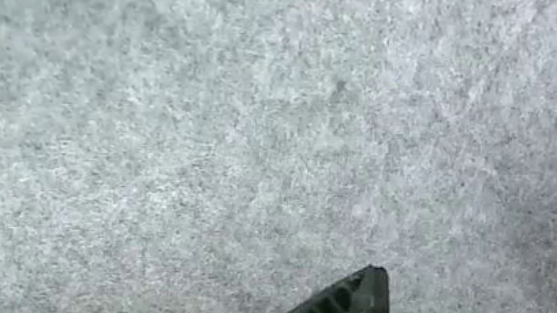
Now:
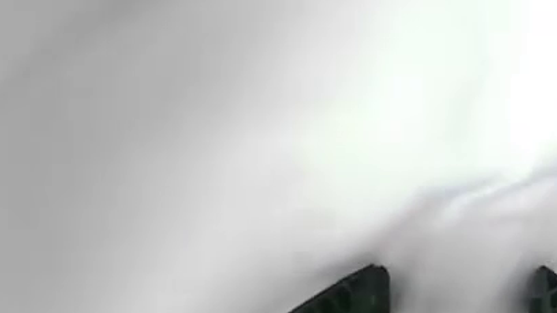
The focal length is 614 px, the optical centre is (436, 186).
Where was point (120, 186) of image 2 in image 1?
out of view
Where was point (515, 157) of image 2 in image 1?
out of view
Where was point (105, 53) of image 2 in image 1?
out of view
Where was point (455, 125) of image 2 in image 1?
out of view
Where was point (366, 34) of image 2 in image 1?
out of view
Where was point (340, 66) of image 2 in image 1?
out of view
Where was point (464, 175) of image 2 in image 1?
out of view
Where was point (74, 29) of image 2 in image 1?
out of view
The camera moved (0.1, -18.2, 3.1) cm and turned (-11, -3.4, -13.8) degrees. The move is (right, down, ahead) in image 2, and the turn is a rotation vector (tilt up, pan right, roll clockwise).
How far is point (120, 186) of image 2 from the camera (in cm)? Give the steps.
In image 1: out of view, so can't triangulate
Estimated depth: about 11.8 cm
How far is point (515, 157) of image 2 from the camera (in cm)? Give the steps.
In image 1: out of view, so can't triangulate
Estimated depth: about 11.6 cm
